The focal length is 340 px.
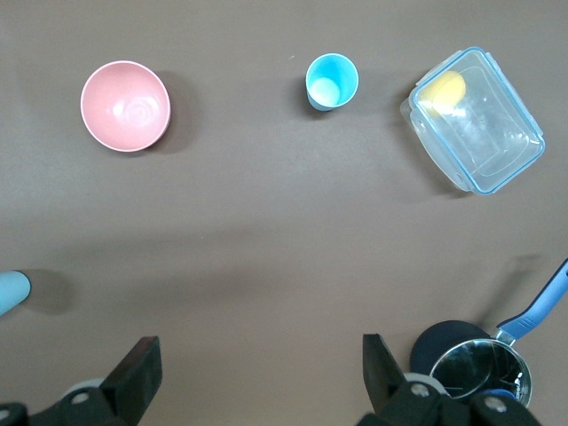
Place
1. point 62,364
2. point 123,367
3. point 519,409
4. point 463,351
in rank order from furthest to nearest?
point 62,364, point 463,351, point 123,367, point 519,409

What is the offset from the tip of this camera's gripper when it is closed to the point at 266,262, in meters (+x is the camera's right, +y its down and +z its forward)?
(-0.023, 0.023, 0.435)

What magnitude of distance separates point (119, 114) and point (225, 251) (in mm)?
284

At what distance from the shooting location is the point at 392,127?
57.9cm

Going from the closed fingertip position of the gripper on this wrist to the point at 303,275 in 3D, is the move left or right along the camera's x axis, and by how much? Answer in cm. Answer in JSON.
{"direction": "right", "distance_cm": 4.2}

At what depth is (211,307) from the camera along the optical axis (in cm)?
60.5

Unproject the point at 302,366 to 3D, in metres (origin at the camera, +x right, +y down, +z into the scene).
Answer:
(0.029, 0.277, 0.621)

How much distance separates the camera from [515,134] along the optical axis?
0.534 meters

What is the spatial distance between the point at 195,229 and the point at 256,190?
125 mm

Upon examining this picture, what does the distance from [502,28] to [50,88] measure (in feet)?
2.478

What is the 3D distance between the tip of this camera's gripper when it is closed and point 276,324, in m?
0.467

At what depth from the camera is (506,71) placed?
1.880ft

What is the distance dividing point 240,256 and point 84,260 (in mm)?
269

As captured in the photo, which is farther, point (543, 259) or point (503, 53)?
point (543, 259)

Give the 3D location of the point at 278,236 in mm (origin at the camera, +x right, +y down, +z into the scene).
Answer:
(-14, 38, 594)

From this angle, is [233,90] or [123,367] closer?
[123,367]

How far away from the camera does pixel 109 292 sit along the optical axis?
59.8cm

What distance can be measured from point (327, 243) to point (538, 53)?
47.7cm

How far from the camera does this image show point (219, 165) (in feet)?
1.900

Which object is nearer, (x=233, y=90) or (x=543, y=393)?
(x=233, y=90)

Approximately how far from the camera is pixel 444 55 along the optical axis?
1.865 feet

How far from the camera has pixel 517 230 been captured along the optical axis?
603mm

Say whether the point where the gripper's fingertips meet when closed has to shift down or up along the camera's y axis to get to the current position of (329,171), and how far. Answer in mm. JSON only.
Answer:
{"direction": "up", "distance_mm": 132}

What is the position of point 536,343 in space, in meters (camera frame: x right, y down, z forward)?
(0.459, 0.238, 0.624)

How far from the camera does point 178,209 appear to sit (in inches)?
23.04

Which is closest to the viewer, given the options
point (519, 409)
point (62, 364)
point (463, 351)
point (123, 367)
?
point (519, 409)

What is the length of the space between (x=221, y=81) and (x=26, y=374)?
62.1 centimetres
